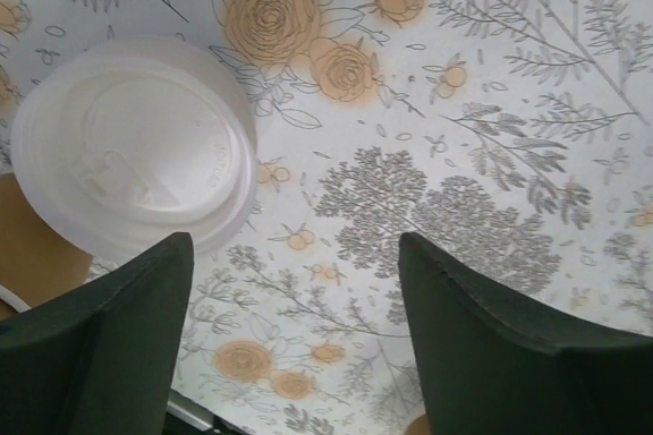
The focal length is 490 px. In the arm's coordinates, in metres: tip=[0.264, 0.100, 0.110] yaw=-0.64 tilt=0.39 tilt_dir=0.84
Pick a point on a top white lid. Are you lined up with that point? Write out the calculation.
Top white lid: pixel (134, 144)
Spot straight below the gripper: (292, 118)
Offset right in the picture ≈ -0.063 m
Offset up in the picture ≈ 0.007 m (measured parallel to the ground, though from here the point appears below the landing spot)
Picture right, in the arm's axes = (cos(yaw), sin(yaw)) = (cos(-0.64), sin(-0.64)) = (0.802, -0.597)
Picture up, in the arm's axes = (-sin(yaw), cos(yaw)) = (0.597, 0.802)
Move = offset right × picture right + offset up × picture up = -0.063 × (0.802, -0.597) + 0.007 × (0.597, 0.802) = (-0.046, 0.043) m
New position = tip + move = (0.264, 0.100) + (-0.046, 0.043) = (0.218, 0.143) m
Distance to move = √((-0.046)² + 0.043²) = 0.063 m
Lined up (within 0.02 m)? 0.063 ≥ 0.02, so no
